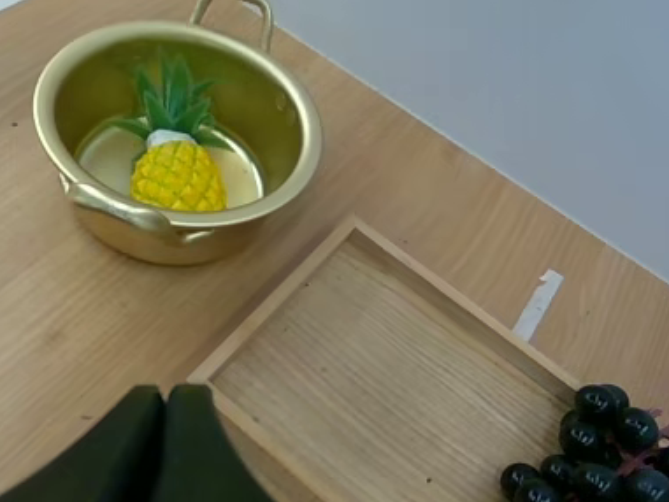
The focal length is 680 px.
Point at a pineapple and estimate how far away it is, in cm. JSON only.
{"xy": [178, 176], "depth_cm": 37.7}
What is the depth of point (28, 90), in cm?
47.3
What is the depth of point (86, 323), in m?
0.376
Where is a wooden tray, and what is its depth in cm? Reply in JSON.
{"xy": [376, 401], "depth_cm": 37.4}
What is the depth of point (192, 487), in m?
0.079
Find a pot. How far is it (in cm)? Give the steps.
Position in the image: (267, 120)
Endpoints: (133, 23), (233, 249)
Span in pixels = √((233 − 133)² + (249 − 23)²) = 247 px
Physical span ≈ 15.8 cm
Distance = focal length × physical span ÷ span in pixels = 680 × 15.8 ÷ 247 = 43.5 cm
